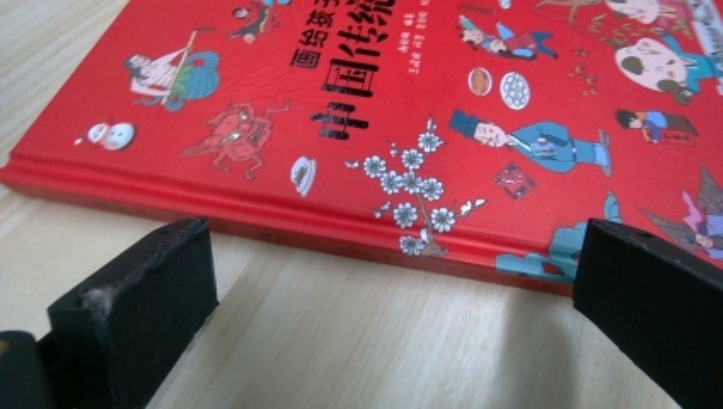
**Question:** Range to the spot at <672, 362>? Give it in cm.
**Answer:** About 6.5 cm.

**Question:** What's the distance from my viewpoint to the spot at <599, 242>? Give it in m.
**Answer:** Estimated at 0.077 m.

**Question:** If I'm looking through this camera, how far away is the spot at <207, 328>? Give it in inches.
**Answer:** 3.8 in, roughly.

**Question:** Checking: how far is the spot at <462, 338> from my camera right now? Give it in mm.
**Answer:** About 99 mm.

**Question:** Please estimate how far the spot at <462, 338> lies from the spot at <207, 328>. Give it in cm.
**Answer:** They're about 6.8 cm apart.

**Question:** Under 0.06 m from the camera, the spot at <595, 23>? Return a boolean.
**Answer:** false

